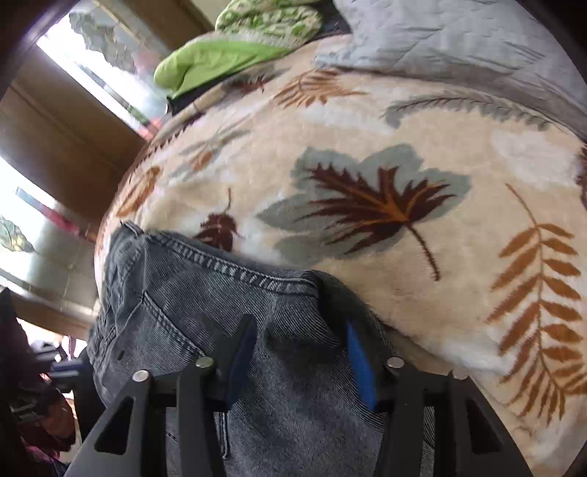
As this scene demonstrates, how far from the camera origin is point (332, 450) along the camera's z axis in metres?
0.085

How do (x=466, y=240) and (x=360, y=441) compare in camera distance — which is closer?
(x=360, y=441)

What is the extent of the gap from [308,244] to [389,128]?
140mm

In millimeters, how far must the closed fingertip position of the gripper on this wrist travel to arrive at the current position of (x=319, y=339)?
21

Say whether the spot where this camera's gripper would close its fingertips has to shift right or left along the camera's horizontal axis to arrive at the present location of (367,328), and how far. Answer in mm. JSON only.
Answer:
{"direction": "right", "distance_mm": 31}

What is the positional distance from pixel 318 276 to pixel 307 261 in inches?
1.36

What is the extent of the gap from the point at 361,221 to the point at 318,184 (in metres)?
0.052

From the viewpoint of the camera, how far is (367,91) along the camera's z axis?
209mm

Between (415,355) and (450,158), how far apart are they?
15.4 cm

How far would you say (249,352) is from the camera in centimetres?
9.6

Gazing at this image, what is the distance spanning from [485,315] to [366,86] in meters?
0.279

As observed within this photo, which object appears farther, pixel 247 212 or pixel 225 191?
pixel 225 191

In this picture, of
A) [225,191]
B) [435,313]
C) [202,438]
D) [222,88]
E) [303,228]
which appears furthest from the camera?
[222,88]

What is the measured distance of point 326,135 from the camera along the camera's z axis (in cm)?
20.0

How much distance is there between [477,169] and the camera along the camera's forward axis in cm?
12.8

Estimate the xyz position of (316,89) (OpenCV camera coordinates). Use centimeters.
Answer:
(2.6, -23.2, 24.4)

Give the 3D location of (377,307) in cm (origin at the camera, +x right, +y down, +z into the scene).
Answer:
(4.8, 2.9, 12.7)

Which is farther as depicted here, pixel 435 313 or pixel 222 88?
pixel 222 88

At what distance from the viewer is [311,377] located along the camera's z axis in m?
0.108

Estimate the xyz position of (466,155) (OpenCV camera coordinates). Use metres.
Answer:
(0.142, -0.087, 0.135)

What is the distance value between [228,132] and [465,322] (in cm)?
34.4

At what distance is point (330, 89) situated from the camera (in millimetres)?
235

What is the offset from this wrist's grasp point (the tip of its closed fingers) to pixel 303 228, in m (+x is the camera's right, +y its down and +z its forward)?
(0.003, -0.060, 0.038)

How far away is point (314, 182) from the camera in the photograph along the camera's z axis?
18.2 cm

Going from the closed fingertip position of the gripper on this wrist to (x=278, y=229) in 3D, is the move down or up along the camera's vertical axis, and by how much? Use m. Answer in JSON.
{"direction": "up", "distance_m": 0.060}

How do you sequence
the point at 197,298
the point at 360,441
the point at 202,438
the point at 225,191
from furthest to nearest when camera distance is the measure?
the point at 225,191
the point at 197,298
the point at 360,441
the point at 202,438

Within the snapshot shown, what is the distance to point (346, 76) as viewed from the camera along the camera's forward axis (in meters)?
0.237
